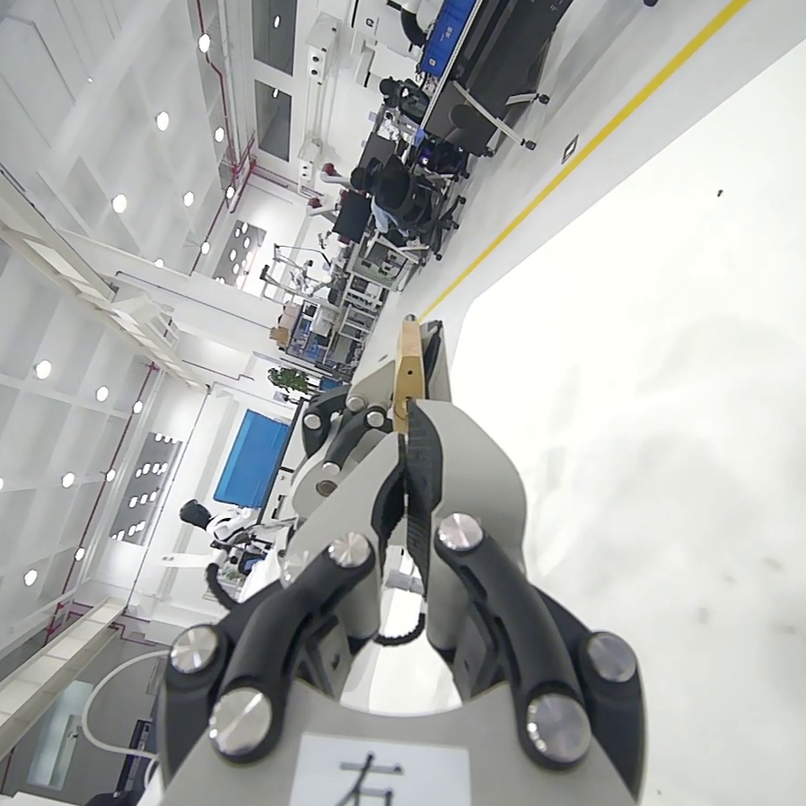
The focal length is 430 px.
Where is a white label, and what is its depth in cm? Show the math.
Position in the image: (356, 792)
Edges: (293, 787), (470, 804)
Size in pixels = sqrt((470 - 293)**2 + (804 - 787)**2) = 178 px
Real size ~ 2.2 cm
Depth = focal length * real size / size in pixels = 430 * 2.2 / 178 = 5.3 cm
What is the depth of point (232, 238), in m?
5.909
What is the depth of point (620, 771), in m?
0.056
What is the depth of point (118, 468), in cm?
570.1
